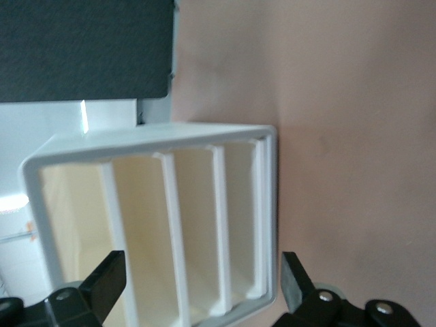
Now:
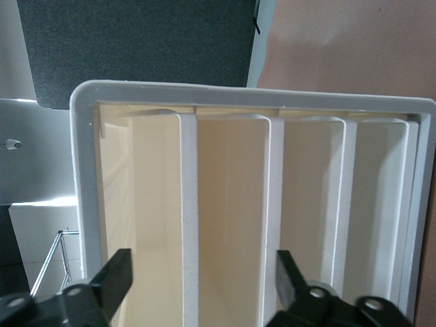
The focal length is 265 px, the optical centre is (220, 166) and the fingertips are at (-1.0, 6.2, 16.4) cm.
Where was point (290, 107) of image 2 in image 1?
[175, 147]
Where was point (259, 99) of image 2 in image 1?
[153, 147]
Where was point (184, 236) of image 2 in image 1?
[115, 239]
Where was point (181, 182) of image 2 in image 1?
[107, 207]
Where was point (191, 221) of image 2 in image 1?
[118, 229]
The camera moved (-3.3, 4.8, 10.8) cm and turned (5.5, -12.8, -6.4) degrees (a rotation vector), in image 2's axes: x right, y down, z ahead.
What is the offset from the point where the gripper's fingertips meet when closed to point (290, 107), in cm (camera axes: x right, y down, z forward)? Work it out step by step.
In image 1: (175, 147)
Lens distortion: small
With the camera's turn undone = (175, 147) rotated by (-5.5, 12.8, 6.4) degrees = (236, 171)
Shift in y = 171 - 107 = 64 px
Pixels from centre = 171 - 166 = 5 px
Depth = (focal length * move down - pixels from centre * move ahead) / shift = (265 * 4.8 - 5 * 10.8) / 64 = (1272 - 54) / 64 = 1218 / 64 = 19.0 cm
Right of the camera = (x - centre x) * depth / focal length = (290 - 220) * 19.0 / 265 = 5.0 cm
Down from the camera = (y - centre y) * depth / focal length = (107 - 166) * 19.0 / 265 = -4.2 cm
From the fingertips = (right, down, depth) - fingertips = (5.0, -4.2, 19.0) - (-1.0, 6.2, 16.4) = (6.0, -10.4, 2.6) cm
Would the fingertips close on that exact spot? no
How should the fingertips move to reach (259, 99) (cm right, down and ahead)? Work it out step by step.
In image 1: (153, 147)
Lens distortion: small
With the camera's turn undone = (153, 147) rotated by (-5.5, 12.8, 6.4) degrees = (215, 169)
Shift in y = 169 - 99 = 70 px
Pixels from centre = 169 - 166 = 3 px
Depth = (focal length * move down - pixels from centre * move ahead) / shift = (265 * 4.8 - 3 * 10.8) / 70 = (1272 - 32.4) / 70 = 1239.6 / 70 = 17.7 cm
Right of the camera = (x - centre x) * depth / focal length = (259 - 220) * 17.7 / 265 = 2.6 cm
Down from the camera = (y - centre y) * depth / focal length = (99 - 166) * 17.7 / 265 = -4.5 cm
From the fingertips = (right, down, depth) - fingertips = (2.6, -4.5, 17.7) - (-1.0, 6.2, 16.4) = (3.6, -10.7, 1.3) cm
Would the fingertips close on that exact spot? no
